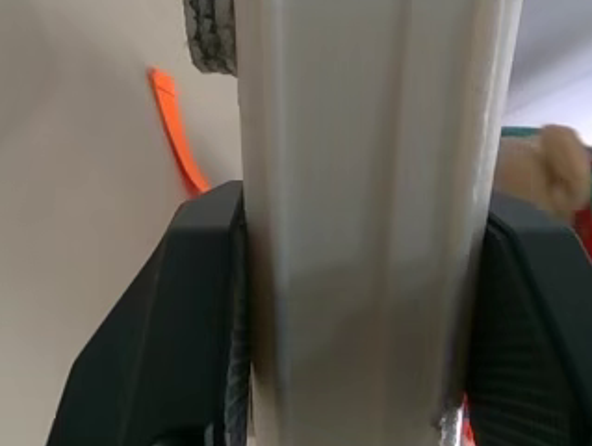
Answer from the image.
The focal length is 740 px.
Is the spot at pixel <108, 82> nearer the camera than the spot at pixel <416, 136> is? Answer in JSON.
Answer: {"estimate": false}
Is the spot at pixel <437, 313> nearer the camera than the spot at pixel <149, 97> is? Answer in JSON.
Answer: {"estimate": true}
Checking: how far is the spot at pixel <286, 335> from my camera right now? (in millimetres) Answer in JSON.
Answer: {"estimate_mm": 80}
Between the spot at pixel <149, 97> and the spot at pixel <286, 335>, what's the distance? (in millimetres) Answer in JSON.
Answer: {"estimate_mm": 308}
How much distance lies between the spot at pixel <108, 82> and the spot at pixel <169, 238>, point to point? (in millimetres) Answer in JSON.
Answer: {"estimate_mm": 285}
